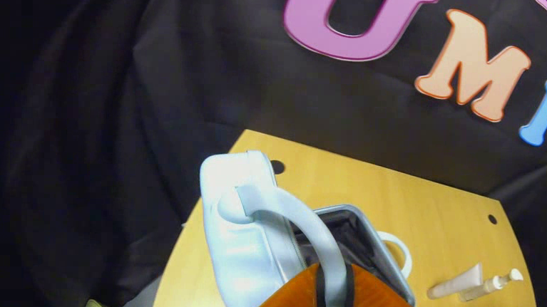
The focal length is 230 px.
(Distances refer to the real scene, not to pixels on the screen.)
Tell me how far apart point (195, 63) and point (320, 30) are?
22.7 cm

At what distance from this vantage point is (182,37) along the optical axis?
0.33m

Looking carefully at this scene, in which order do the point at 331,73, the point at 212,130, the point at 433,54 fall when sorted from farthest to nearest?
the point at 212,130
the point at 331,73
the point at 433,54

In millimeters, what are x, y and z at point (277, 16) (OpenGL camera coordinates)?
(-12, 217, -268)

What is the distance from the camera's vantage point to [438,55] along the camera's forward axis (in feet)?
0.74

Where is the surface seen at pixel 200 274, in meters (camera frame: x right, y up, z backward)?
(-0.108, -0.170, -0.251)

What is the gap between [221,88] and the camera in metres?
0.40

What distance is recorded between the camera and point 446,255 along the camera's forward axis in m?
0.26

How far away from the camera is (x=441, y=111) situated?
0.29m

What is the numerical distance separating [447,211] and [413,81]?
1.005ft

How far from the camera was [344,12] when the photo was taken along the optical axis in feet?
0.76

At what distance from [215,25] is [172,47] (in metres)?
0.10

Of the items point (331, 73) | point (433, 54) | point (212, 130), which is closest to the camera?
point (433, 54)

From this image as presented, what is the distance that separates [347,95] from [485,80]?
0.742ft

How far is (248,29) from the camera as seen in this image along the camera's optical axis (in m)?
0.30

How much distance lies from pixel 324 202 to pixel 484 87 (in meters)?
0.34

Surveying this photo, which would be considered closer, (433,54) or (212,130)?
(433,54)

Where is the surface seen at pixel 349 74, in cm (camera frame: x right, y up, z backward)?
(10.4, 13.7, -30.9)

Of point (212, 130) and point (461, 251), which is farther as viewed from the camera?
point (212, 130)

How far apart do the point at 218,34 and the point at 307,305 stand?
39.0cm

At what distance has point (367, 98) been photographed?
33.2 cm

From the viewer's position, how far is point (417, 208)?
13.83 inches

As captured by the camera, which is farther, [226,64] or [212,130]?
[212,130]
